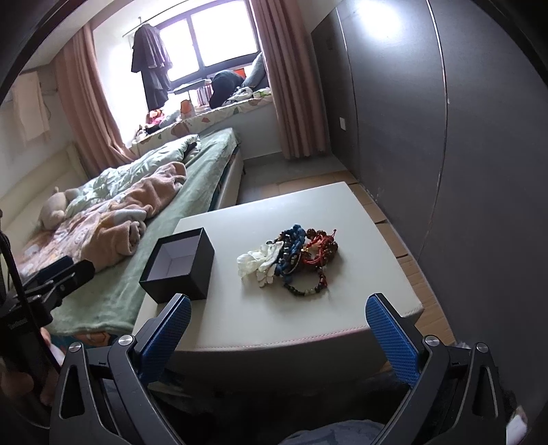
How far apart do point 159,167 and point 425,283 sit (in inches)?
49.33

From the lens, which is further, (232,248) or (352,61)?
(352,61)

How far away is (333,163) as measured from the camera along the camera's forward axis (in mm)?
1661

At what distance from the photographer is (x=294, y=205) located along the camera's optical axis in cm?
46.5

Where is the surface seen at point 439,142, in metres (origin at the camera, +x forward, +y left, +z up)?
(0.458, -0.497, 0.283)

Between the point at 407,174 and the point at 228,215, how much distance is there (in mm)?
708

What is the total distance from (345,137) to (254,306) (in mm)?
1463

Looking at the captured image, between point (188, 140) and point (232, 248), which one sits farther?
point (188, 140)

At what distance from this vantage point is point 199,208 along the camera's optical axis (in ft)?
2.299

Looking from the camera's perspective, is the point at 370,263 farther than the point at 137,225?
No

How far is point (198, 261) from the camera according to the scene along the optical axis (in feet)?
1.050

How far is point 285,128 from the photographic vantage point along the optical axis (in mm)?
1606

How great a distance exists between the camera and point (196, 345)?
247mm

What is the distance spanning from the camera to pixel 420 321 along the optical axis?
0.569 metres

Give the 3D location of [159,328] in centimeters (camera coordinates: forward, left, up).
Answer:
(7.6, 5.2, -4.1)

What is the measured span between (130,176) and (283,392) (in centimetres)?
123.0

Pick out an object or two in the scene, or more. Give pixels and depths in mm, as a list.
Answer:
- white table (291,325): 249 mm

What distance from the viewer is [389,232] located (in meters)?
0.934
